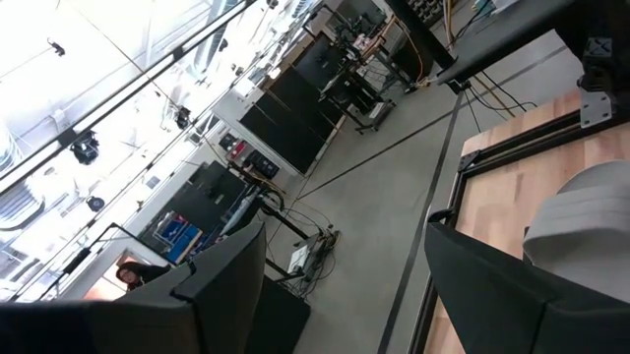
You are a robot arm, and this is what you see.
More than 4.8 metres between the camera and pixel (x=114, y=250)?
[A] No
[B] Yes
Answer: [A]
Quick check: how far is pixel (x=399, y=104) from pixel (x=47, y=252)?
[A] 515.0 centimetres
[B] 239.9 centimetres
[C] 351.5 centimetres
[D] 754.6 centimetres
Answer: [A]
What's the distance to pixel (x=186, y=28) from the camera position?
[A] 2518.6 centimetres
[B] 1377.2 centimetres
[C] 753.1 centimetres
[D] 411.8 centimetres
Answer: [D]
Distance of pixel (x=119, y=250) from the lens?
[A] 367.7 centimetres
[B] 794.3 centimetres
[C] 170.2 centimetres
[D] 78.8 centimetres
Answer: [A]
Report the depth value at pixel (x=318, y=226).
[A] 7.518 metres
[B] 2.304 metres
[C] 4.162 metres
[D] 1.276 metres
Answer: [C]
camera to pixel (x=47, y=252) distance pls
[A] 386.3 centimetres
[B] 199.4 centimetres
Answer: [A]
